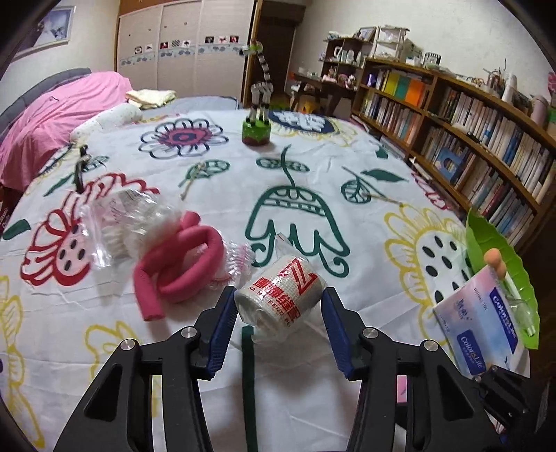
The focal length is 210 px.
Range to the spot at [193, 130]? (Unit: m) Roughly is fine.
0.31 m

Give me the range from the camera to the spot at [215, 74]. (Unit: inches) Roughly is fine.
99 in

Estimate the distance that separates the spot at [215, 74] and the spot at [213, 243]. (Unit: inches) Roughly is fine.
141 in

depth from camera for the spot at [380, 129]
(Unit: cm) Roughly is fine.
120 cm

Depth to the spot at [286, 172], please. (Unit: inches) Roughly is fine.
10 in

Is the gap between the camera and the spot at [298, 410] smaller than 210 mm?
yes

